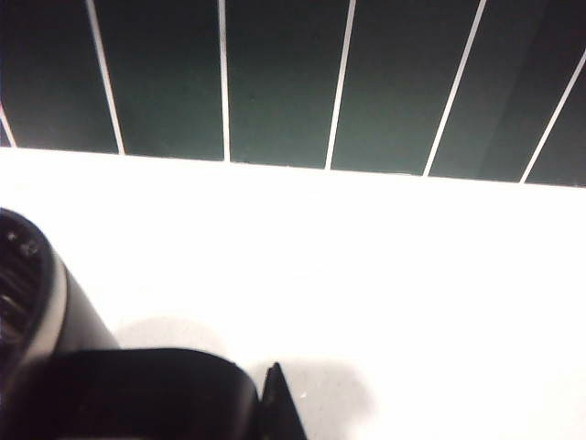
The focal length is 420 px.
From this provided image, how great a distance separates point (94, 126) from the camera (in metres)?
0.296

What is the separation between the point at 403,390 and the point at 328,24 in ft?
0.736

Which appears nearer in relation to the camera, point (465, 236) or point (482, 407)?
point (482, 407)

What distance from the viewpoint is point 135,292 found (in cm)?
28.6

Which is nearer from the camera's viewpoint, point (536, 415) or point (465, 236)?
point (536, 415)

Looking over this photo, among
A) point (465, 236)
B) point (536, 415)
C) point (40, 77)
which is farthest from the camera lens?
point (465, 236)

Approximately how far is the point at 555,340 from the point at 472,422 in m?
0.097

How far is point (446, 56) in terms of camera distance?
267 mm

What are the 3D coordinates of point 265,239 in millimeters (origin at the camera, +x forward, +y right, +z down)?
(338, -27, 17)

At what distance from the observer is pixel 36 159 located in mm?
304

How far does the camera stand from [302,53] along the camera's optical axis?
26.5 cm

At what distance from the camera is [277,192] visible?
1.050ft

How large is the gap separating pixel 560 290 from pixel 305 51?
10.35 inches

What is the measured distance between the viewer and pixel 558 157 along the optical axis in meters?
0.317

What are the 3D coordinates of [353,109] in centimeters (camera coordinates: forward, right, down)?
(29.1, 3.9, -7.6)

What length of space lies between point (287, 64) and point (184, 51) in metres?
0.066

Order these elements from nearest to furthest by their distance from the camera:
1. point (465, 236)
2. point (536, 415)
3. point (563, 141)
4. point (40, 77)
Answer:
point (536, 415)
point (40, 77)
point (563, 141)
point (465, 236)

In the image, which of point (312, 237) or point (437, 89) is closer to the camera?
point (437, 89)

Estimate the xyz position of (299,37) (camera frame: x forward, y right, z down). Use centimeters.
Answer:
(25.9, 0.1, -11.2)

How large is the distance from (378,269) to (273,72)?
0.164 metres

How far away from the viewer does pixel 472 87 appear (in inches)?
11.07

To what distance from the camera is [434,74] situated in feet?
0.901

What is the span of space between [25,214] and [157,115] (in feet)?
0.457
